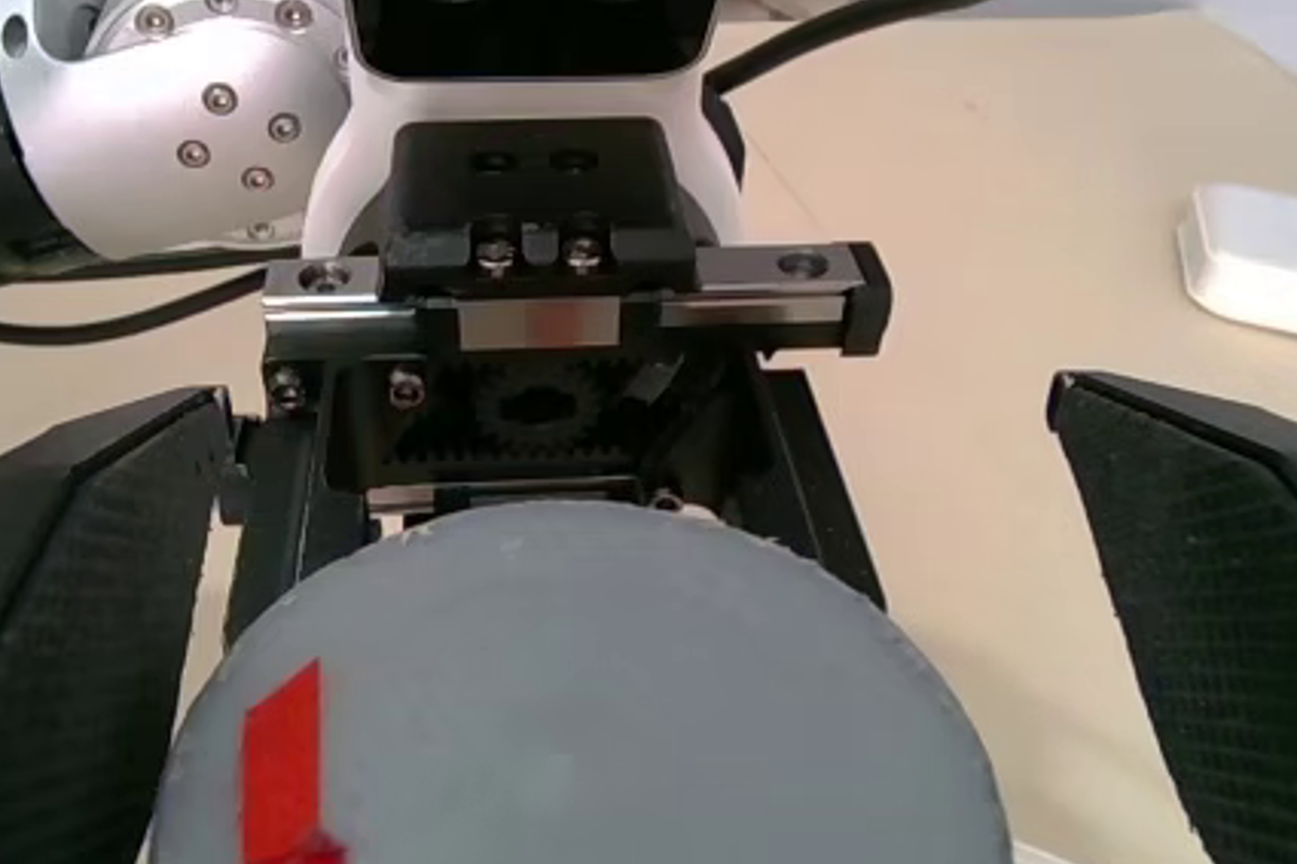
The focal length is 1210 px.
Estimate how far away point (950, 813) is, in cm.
7.1
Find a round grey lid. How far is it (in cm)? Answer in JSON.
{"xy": [630, 780], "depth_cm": 6.6}
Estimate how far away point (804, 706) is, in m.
0.073
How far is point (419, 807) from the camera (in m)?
0.064
